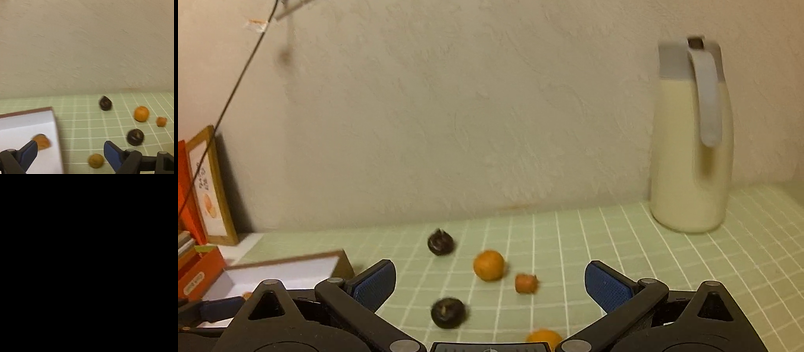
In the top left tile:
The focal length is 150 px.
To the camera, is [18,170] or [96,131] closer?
[18,170]

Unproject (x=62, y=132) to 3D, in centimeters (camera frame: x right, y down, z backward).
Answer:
(-5.6, 10.4, -33.0)

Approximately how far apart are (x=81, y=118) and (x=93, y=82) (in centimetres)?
16.7

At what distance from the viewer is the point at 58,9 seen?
41.9 centimetres

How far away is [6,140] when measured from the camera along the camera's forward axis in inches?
11.60

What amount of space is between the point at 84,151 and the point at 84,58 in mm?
301

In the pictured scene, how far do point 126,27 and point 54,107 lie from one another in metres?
0.340

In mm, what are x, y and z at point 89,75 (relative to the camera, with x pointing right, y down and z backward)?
(9, -39, -506)

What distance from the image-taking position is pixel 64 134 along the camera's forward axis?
0.322 metres

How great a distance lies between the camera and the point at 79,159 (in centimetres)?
25.6

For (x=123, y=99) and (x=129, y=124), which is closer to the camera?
(x=129, y=124)

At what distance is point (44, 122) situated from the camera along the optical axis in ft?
1.155

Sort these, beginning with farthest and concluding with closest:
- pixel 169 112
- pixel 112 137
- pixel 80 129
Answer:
pixel 169 112 > pixel 80 129 > pixel 112 137

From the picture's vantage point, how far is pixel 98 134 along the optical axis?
32.3cm

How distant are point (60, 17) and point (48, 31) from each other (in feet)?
0.191

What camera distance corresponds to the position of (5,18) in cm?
41.1

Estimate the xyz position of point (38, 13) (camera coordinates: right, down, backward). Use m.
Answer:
(-0.143, -0.237, -0.417)

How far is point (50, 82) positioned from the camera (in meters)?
0.507

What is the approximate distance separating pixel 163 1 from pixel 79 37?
1.081ft

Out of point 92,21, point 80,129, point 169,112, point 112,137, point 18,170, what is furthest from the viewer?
point 92,21

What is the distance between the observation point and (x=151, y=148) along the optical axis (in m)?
0.272

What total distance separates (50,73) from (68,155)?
0.302 metres

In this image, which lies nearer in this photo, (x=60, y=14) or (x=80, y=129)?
(x=80, y=129)
